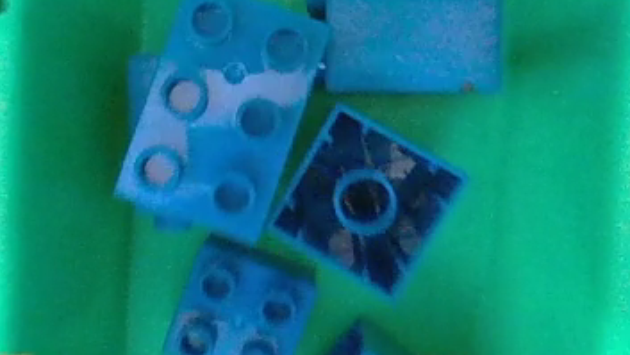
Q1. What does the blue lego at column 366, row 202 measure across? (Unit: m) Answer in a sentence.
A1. From the image, the width of the blue lego at column 366, row 202 is estimated at 0.031 metres.

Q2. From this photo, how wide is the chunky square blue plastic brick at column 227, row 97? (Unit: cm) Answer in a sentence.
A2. In reality, the chunky square blue plastic brick at column 227, row 97 is 3.1 centimetres wide.

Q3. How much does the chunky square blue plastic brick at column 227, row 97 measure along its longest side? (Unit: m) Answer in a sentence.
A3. Along its longest axis, the chunky square blue plastic brick at column 227, row 97 measures 0.048 metres.

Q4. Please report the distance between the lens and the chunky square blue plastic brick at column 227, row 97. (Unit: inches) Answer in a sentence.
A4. The range from the camera to the chunky square blue plastic brick at column 227, row 97 is 5.7 inches.

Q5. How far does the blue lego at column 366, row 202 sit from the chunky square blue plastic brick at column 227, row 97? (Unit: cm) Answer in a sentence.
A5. The Euclidean distance from the chunky square blue plastic brick at column 227, row 97 to the blue lego at column 366, row 202 measures 3.9 centimetres.

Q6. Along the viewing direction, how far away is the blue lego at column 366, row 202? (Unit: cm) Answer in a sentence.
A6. Measured from the camera, the blue lego at column 366, row 202 is 15.3 centimetres away.

